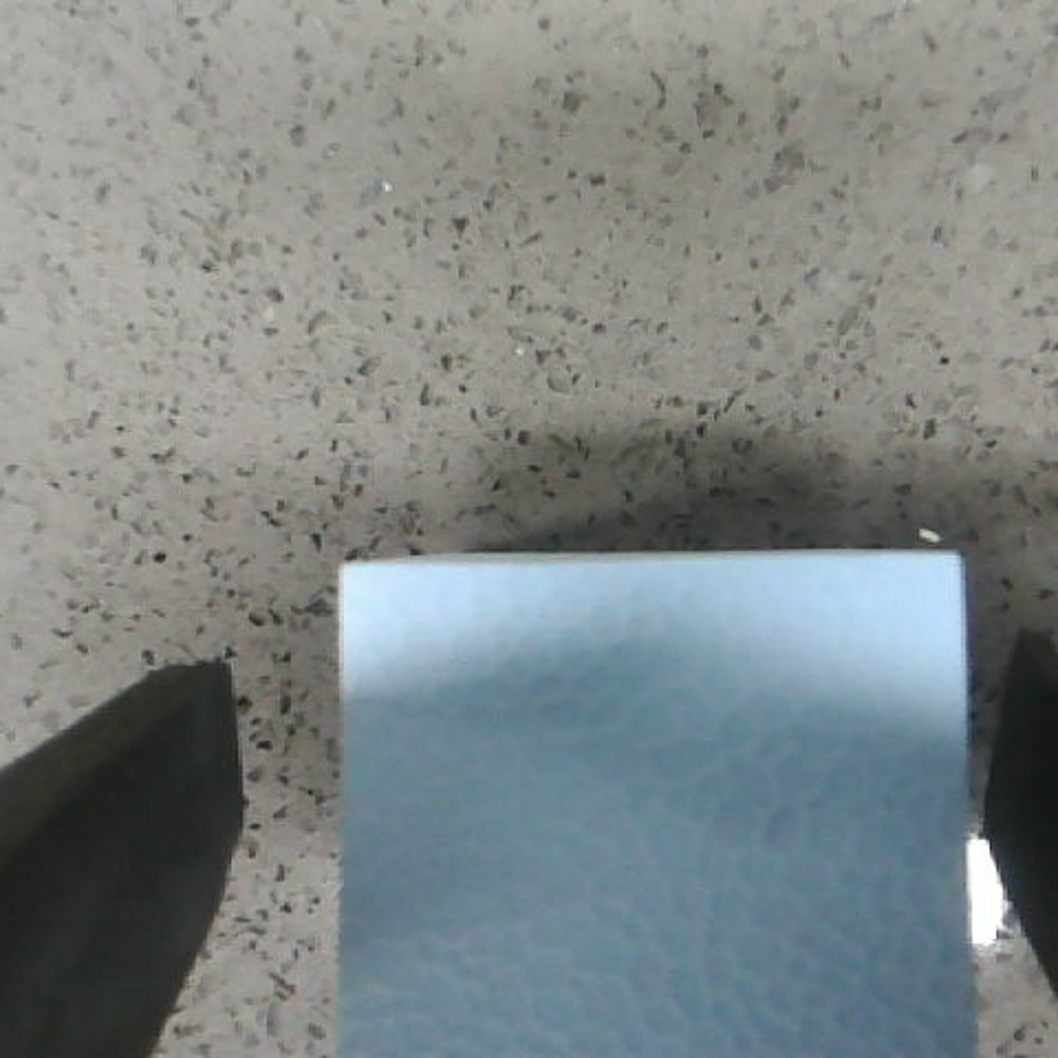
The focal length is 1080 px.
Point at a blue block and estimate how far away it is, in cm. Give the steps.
Location: (655, 787)
Edges: (344, 804), (966, 804)
Apparent size = 966 - 344 = 622 px
True size ≈ 5.9 cm
Depth = focal length * true size / apparent size = 1080 * 5.9 / 622 = 10.2 cm
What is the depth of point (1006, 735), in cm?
10.3
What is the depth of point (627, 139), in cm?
17.1
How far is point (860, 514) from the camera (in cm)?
16.5
